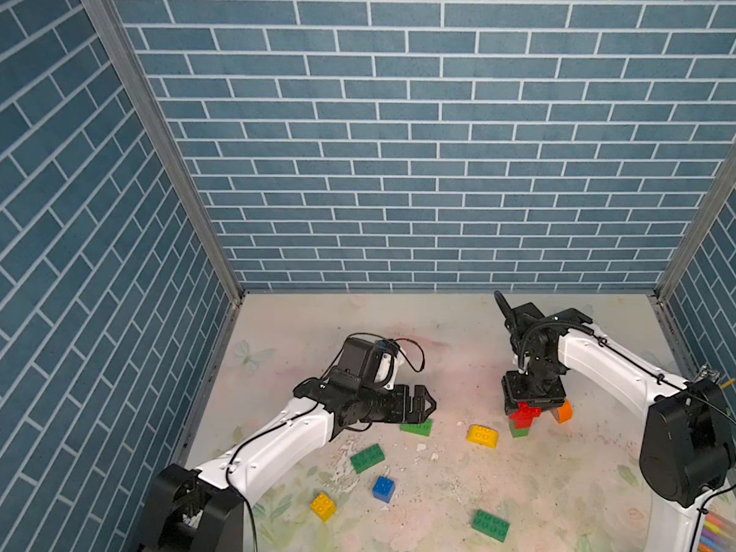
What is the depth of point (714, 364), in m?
1.067
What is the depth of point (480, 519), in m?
0.844
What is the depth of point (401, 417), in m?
0.756
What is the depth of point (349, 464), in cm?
91.9
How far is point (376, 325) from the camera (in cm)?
117.4
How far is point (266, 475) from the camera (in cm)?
50.0
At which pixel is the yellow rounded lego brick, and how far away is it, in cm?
(478, 433), 95.0 cm
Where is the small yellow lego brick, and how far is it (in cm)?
(325, 508), 83.3 cm
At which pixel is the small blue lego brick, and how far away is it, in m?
(384, 488), 0.856 m
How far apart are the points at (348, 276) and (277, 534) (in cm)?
66.9
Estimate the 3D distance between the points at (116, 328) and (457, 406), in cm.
67.8
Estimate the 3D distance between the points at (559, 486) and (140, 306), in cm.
89.3
